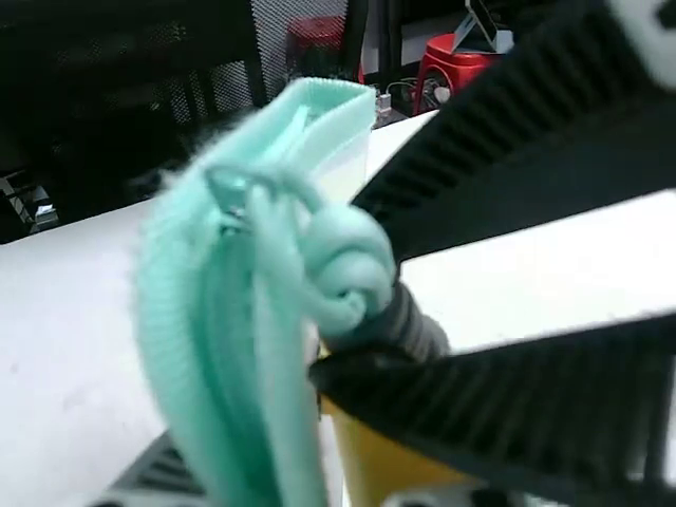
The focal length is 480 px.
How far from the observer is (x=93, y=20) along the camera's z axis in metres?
0.48

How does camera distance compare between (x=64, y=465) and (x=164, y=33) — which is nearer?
(x=64, y=465)

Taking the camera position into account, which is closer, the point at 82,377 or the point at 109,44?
the point at 82,377

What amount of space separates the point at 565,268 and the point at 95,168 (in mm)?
596

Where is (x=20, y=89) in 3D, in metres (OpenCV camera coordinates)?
(-0.344, -0.182, 0.515)

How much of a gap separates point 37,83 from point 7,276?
22.1cm

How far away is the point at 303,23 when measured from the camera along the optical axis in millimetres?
631

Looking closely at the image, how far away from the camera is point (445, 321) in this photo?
13.50 inches

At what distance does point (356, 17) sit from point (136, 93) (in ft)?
0.99

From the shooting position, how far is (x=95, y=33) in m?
0.49

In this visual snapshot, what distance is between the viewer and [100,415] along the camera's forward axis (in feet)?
1.04

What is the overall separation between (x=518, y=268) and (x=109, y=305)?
1.090 feet

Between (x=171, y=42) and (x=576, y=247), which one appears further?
(x=171, y=42)

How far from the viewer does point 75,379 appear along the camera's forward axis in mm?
341

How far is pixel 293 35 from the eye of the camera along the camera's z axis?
63.9 centimetres

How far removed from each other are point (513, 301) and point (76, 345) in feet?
1.09

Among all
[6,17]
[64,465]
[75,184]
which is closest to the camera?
[64,465]

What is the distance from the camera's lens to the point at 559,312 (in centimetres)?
34.7

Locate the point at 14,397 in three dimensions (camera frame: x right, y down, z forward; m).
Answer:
(-0.229, 0.099, 0.336)

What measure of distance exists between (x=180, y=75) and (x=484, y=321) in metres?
0.49

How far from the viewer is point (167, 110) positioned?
0.63 m

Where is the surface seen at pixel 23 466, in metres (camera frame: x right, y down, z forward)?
(-0.196, 0.130, 0.296)

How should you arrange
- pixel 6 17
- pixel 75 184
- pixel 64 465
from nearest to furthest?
1. pixel 64 465
2. pixel 6 17
3. pixel 75 184
